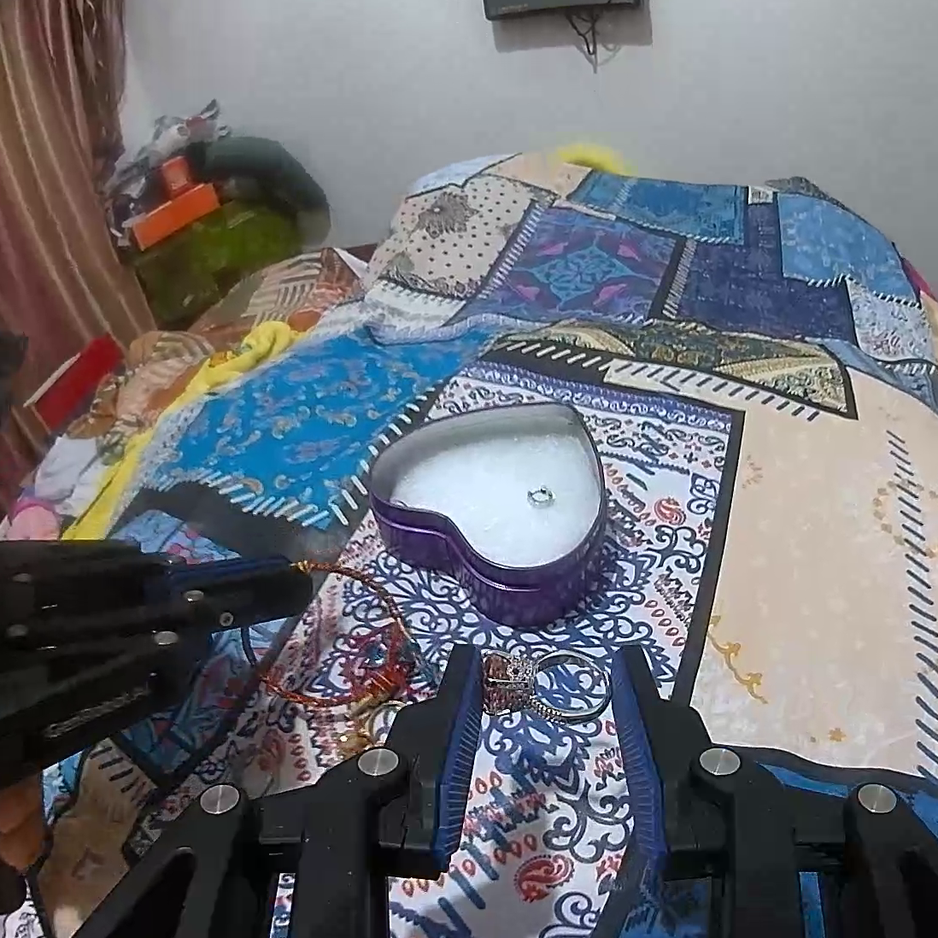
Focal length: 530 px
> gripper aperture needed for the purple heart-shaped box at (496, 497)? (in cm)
Something like 9.1 centimeters.
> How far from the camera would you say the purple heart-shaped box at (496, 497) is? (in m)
The purple heart-shaped box at (496, 497) sits about 0.211 meters away.
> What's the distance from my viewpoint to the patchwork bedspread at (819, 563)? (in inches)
I'd estimate 8.3 inches.
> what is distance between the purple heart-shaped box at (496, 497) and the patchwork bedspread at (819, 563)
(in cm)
roughly 14.4 centimeters
